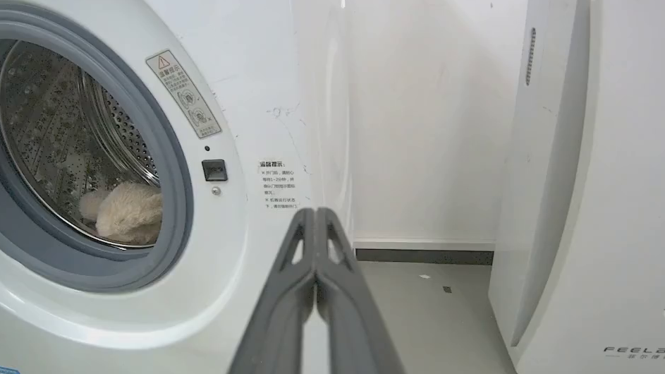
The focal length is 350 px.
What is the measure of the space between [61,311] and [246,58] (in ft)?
1.534

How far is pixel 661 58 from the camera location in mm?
370

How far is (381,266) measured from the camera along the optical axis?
0.958 meters

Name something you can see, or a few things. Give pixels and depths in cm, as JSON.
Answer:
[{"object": "plush toy", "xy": [127, 213], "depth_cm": 47.9}]

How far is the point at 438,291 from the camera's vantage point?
850 mm

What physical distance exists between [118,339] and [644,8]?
728mm

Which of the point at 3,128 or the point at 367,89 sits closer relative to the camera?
the point at 3,128

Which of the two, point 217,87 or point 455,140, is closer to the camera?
point 217,87

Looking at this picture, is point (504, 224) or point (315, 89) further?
point (504, 224)

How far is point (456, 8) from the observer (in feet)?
2.231

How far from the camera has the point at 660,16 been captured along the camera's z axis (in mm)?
357

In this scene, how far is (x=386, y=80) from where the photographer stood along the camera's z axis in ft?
2.473

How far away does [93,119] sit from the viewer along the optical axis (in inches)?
22.76

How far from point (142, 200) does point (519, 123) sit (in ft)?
1.963

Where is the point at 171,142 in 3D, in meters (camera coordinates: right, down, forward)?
(-0.155, -0.043, 0.325)

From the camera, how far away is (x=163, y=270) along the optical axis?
1.301 ft

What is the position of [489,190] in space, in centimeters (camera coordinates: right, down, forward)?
(36.3, 0.7, 82.8)

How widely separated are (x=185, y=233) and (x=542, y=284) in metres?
0.535
